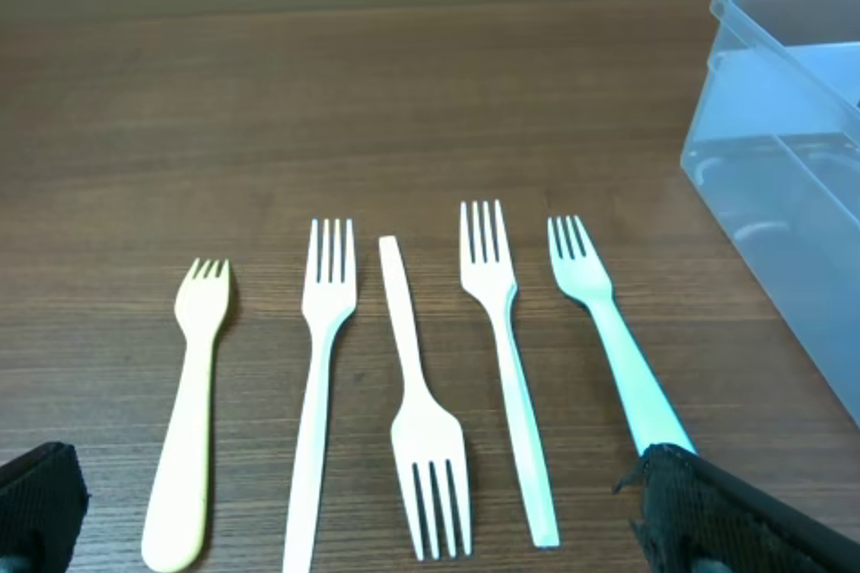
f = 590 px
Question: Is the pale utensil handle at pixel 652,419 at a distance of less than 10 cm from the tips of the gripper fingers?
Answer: No

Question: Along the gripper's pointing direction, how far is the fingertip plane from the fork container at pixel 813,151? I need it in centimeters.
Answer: 16.7

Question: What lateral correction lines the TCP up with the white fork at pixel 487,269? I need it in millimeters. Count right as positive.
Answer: 62

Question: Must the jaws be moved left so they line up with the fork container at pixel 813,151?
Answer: No

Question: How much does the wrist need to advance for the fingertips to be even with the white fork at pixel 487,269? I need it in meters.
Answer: 0.200

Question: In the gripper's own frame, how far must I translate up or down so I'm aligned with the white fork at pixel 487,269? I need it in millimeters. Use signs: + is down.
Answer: 63

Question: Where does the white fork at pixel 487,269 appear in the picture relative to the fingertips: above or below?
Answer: Above

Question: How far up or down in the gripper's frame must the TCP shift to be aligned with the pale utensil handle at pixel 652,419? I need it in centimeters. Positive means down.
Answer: 8.7

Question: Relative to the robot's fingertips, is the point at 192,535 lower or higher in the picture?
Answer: Lower

